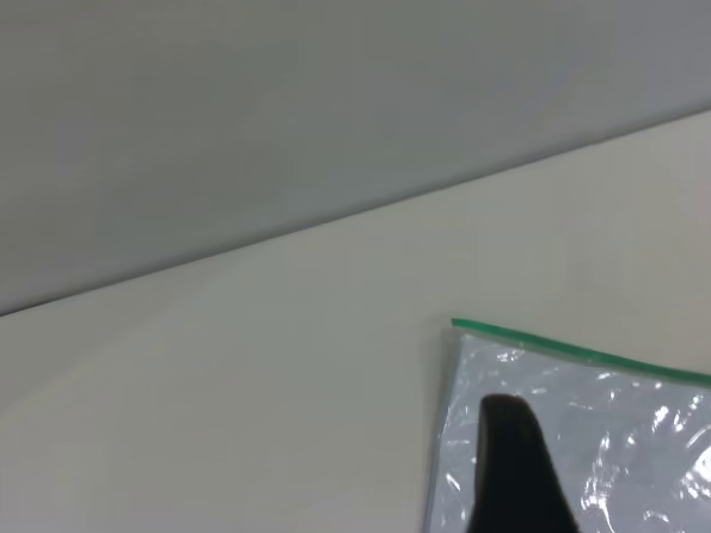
<question>Locate a grey wall and estimate the distance from the camera (cm). Format: JSON</question>
<answer>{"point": [280, 92], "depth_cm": 50.8}</answer>
<question>As seen in the photo, which lies farther from the camera: the surface at [469, 311] or the surface at [63, 141]? Format: JSON</question>
<answer>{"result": "surface at [469, 311]"}</answer>
<question>Compute the depth of the surface at [484, 72] in camera coordinates. Give it in cm. Format: JSON</question>
<answer>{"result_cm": 56.4}</answer>
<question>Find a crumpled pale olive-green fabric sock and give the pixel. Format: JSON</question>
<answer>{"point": null}</answer>
